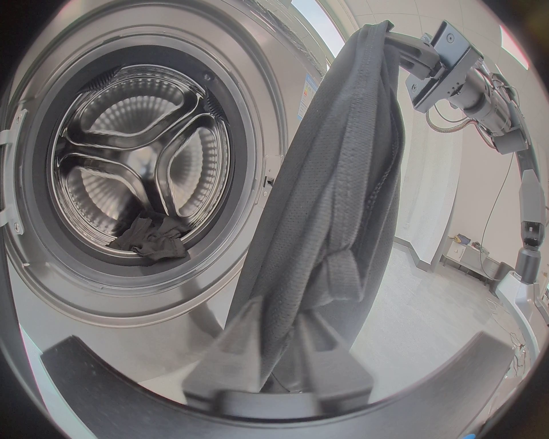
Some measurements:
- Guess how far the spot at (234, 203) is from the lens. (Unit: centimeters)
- approx. 24.1 centimeters
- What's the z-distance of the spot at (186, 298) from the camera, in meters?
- approx. 0.214 meters
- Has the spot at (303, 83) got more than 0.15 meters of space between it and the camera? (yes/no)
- yes
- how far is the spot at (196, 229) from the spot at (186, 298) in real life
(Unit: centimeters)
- approx. 12.8 centimeters
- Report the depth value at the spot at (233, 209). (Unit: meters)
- approx. 0.237 meters
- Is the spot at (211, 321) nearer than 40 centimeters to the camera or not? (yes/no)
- yes
